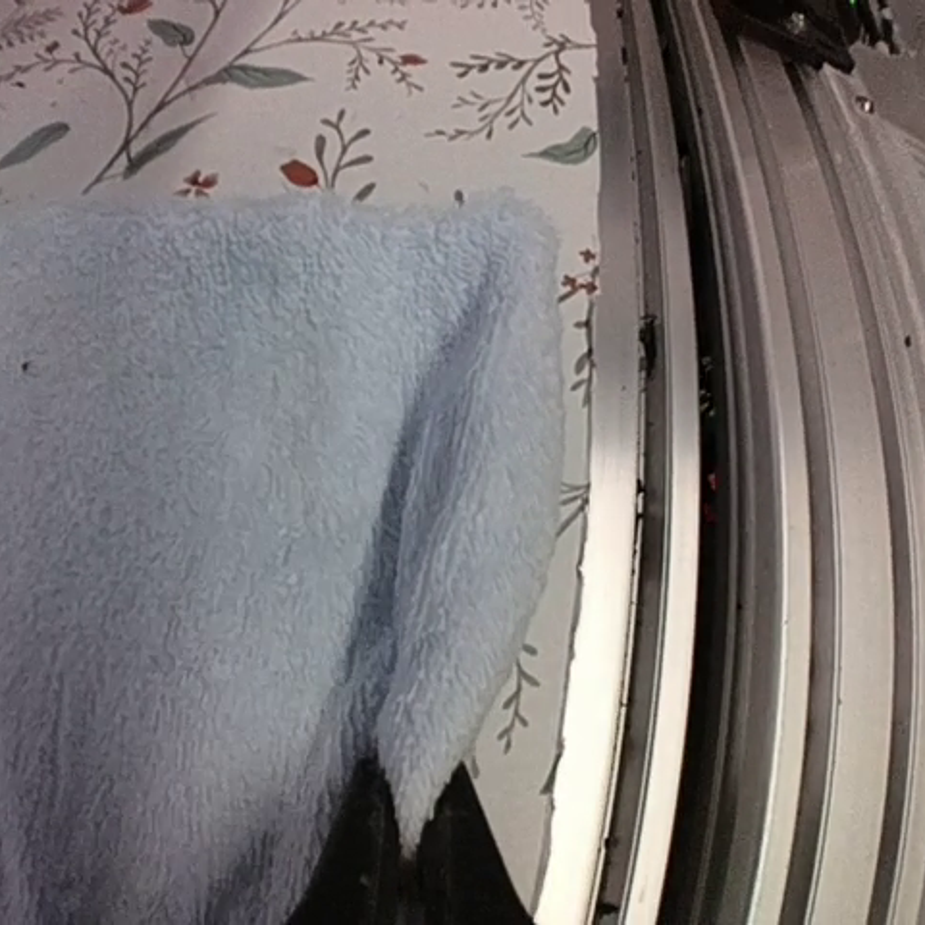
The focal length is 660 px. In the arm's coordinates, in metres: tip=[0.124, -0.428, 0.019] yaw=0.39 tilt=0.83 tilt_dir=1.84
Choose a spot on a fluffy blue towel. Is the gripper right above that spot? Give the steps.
Fluffy blue towel: pixel (176, 492)
Spot straight below the gripper: (402, 778)
Error right in the image ≈ -0.043 m
Error up in the image ≈ 0.051 m
Image right, in the arm's axes = (cos(yaw), sin(yaw)) = (cos(0.39), sin(0.39)) = (0.925, 0.380)
Image up, in the arm's axes = (-sin(yaw), cos(yaw)) = (-0.380, 0.925)
Move = error right · image right + error up · image up = -0.043 · (0.925, 0.380) + 0.051 · (-0.380, 0.925) = (-0.059, 0.031) m
New position = tip + move = (0.124, -0.428) + (-0.059, 0.031) = (0.065, -0.397) m
Length of the move = √((-0.059)² + 0.031²) = 0.067 m
Lined up (within 0.02 m)? 0.067 ≥ 0.02, so no
